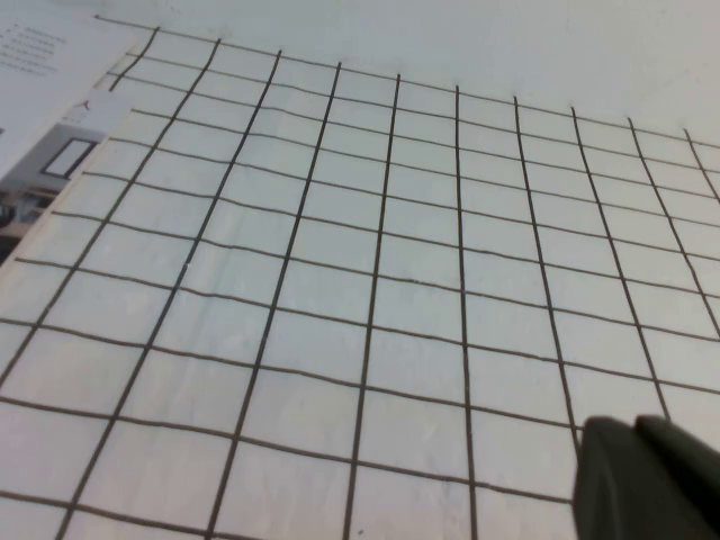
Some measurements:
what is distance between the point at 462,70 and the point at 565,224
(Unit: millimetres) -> 190 mm
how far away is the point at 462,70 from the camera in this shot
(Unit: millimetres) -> 571 mm
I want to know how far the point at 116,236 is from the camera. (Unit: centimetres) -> 35.7 cm
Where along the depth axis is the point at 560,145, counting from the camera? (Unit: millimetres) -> 534 mm
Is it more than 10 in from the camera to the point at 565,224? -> Yep
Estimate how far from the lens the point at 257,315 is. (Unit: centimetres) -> 33.4 cm
